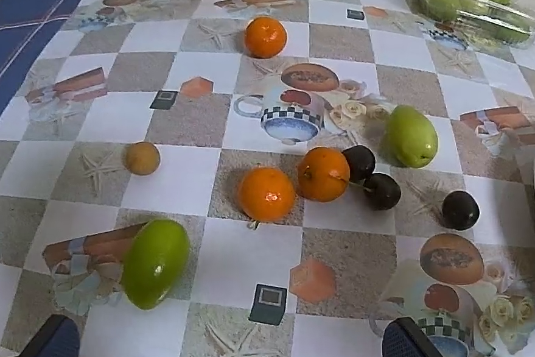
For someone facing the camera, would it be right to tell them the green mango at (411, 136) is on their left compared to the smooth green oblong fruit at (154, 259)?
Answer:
Yes.
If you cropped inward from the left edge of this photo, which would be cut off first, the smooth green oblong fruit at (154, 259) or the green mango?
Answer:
The smooth green oblong fruit.
